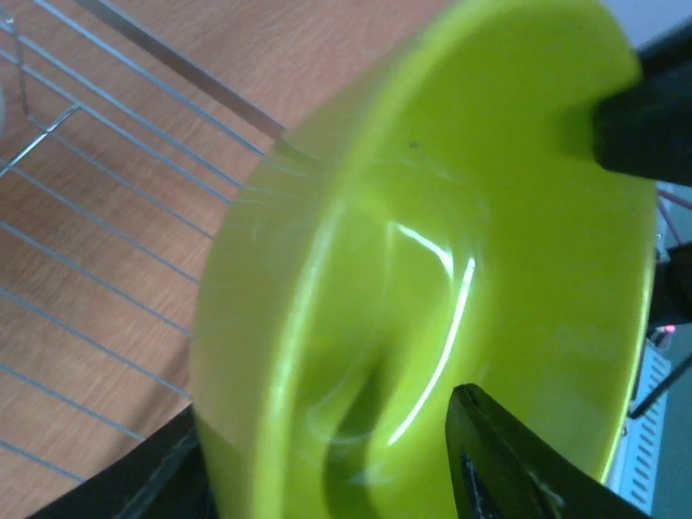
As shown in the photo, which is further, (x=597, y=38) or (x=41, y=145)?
(x=41, y=145)

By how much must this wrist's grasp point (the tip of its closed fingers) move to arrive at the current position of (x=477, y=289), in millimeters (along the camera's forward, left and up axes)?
(29, -39, 24)

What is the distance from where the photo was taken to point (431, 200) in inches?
4.28

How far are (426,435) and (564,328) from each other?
0.158 feet

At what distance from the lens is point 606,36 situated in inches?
2.58

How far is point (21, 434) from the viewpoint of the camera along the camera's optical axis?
230mm

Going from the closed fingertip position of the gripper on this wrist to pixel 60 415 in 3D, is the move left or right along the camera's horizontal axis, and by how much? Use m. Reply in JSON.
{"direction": "left", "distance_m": 0.162}

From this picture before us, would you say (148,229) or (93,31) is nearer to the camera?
(148,229)

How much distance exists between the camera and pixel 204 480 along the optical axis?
0.07 m

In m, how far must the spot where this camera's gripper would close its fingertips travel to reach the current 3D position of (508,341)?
0.06

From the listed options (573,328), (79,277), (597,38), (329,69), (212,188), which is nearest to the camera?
(597,38)

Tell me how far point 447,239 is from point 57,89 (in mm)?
302

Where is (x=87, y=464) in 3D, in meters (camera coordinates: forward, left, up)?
(0.237, 0.145, -0.118)

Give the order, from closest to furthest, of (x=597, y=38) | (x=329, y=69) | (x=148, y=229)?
(x=597, y=38)
(x=148, y=229)
(x=329, y=69)

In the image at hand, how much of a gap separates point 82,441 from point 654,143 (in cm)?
29.2

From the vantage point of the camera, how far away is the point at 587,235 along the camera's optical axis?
0.11 m

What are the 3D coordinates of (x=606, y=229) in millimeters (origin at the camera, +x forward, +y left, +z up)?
(105, -66, 7)

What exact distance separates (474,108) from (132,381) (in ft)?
0.84

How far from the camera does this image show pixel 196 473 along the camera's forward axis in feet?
0.22

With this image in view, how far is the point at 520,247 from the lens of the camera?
118mm

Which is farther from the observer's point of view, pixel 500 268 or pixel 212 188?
pixel 212 188

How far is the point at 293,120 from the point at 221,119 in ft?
0.20

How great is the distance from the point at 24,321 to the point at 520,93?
0.28 meters

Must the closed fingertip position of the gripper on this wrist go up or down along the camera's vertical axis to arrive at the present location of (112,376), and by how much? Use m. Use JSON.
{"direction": "down", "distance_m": 0.039}

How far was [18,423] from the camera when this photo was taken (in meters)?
0.23

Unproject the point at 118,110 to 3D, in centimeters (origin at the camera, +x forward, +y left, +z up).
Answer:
(30.2, 16.1, 10.5)

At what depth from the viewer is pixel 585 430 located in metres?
0.11
